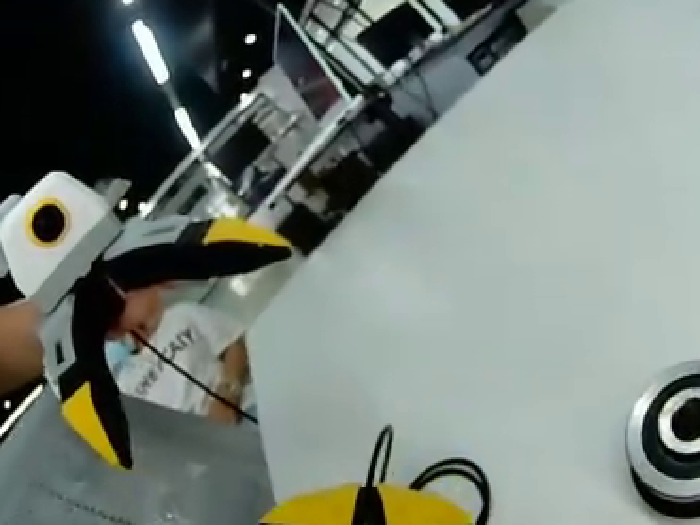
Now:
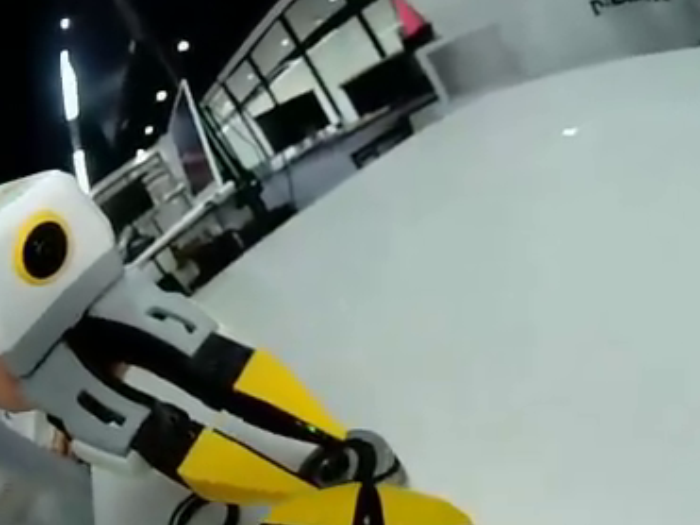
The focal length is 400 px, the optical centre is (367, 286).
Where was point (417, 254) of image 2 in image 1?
[621, 145]
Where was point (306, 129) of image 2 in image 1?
[411, 39]
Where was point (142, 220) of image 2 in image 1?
[261, 158]
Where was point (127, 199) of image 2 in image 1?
[243, 142]
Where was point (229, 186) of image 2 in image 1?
[358, 100]
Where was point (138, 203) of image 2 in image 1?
[256, 142]
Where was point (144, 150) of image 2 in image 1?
[247, 93]
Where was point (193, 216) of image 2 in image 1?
[325, 138]
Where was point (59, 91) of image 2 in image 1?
[140, 60]
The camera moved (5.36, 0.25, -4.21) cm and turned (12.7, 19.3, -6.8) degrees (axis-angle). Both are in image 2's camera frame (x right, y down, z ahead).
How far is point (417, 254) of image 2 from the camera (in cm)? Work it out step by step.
Match in image 1: (621, 145)
Lens distortion: too large to triangulate
Depth: about 31.7 cm
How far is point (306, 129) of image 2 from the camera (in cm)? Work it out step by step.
Match in image 1: (411, 39)
Lens distortion: too large to triangulate
Depth: about 254.5 cm
